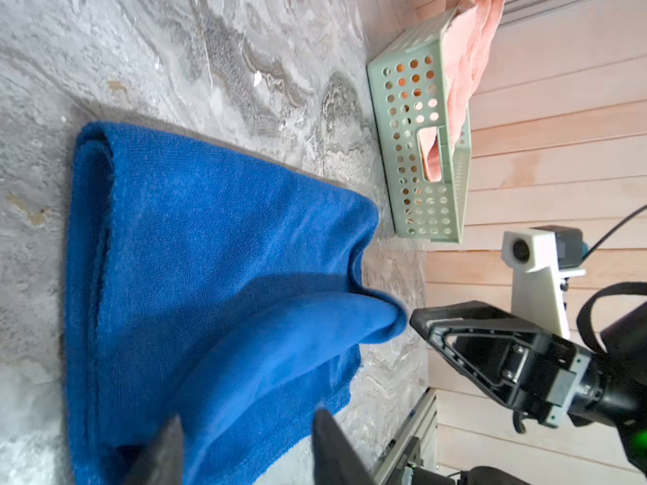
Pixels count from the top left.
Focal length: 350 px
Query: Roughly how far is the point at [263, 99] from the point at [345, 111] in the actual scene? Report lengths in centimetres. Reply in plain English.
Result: Around 15.8 cm, point to point.
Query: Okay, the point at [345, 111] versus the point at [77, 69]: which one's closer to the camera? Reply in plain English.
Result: The nearer one is the point at [77, 69].
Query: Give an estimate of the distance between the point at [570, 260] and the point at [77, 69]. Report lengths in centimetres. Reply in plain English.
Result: Best guess: 37.2 cm.
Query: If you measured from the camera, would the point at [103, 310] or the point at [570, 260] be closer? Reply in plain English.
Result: Going with the point at [103, 310].
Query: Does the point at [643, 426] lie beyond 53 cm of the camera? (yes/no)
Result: No.
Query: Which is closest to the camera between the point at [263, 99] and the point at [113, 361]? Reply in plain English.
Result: It looks like the point at [113, 361] is nearer.
